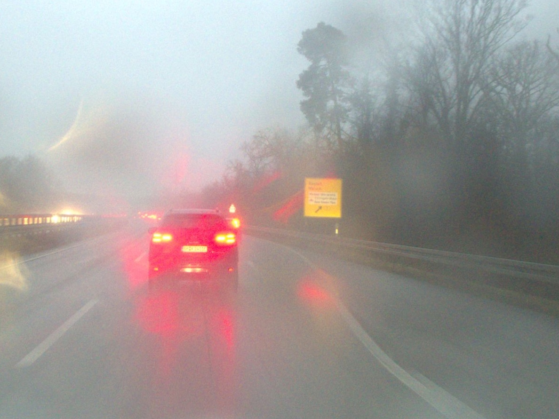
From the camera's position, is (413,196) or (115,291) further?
(413,196)

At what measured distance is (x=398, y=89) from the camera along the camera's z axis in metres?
44.9

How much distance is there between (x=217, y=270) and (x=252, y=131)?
31.7 m

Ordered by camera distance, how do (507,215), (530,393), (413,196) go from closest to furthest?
1. (530,393)
2. (507,215)
3. (413,196)

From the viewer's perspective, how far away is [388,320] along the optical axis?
45.0 metres

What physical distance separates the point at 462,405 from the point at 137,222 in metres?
8.74

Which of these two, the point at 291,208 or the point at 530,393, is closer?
the point at 530,393

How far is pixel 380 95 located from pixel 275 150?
687 cm

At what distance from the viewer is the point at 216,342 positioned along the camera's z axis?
14.0 meters

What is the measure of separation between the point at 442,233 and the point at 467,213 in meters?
1.33

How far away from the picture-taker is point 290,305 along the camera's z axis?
149 feet

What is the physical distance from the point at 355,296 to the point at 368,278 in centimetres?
129

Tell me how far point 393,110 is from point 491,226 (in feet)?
50.9

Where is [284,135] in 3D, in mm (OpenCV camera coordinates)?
(291, -4227, 45472)

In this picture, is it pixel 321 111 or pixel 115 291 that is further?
pixel 321 111

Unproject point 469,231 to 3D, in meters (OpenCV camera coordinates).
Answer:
(7.73, 0.86, 31.63)

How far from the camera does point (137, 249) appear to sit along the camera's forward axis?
13.9 metres

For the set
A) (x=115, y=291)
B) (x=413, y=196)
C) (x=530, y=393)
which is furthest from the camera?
(x=413, y=196)

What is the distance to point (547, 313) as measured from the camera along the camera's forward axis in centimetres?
1305

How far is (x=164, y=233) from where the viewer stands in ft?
45.8

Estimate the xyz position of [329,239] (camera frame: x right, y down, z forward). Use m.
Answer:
(2.97, 1.70, 45.57)

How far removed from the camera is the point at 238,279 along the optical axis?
46.5 feet

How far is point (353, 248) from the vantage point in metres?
45.5
